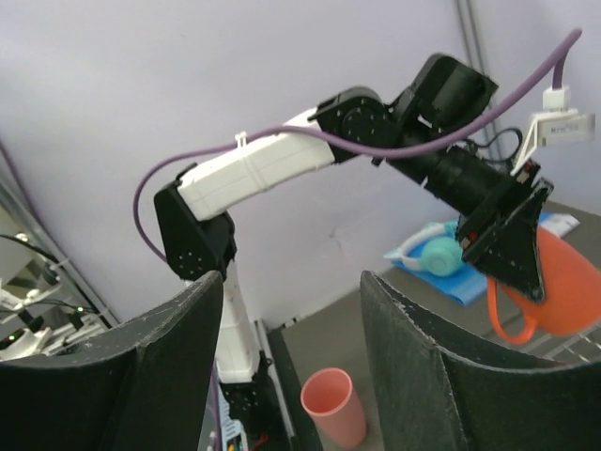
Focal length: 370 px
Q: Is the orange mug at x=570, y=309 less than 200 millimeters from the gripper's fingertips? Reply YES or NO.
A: NO
